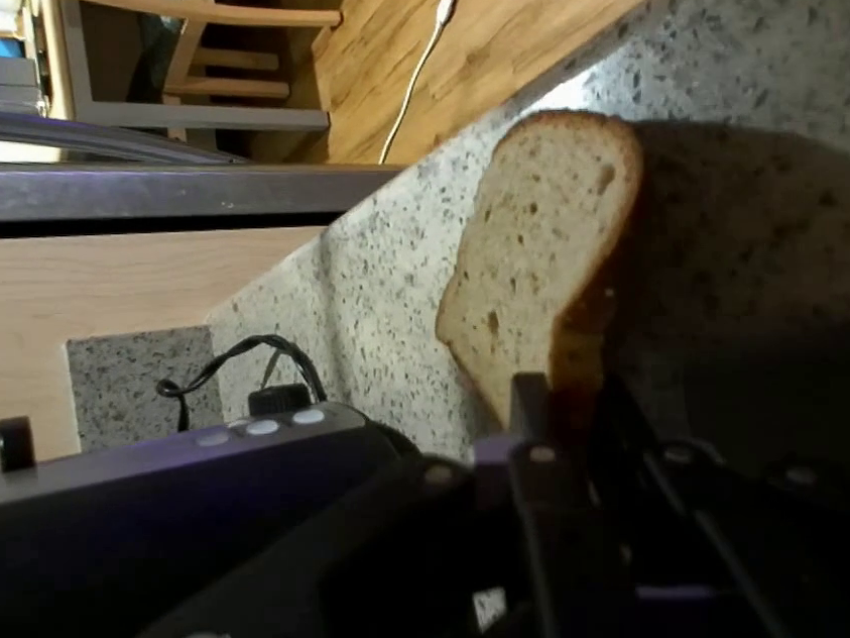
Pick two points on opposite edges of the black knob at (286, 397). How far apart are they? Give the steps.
Actual size: about 2.6 cm
Edge pixels: (248, 403), (308, 395)
Size in pixels = sqrt((308 - 248)^2 + (403 - 395)^2) = 61 px
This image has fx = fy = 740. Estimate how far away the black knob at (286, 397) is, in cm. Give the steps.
Distance = focal length * actual size / size in pixels = 740 * 2.6 / 61 = 31.5 cm
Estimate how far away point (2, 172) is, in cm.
57.5
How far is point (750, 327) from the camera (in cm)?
16.6
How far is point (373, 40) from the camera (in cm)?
203.4
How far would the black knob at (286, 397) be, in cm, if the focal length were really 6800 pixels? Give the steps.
Distance = focal length * actual size / size in pixels = 6800 * 2.6 / 61 = 289.8 cm
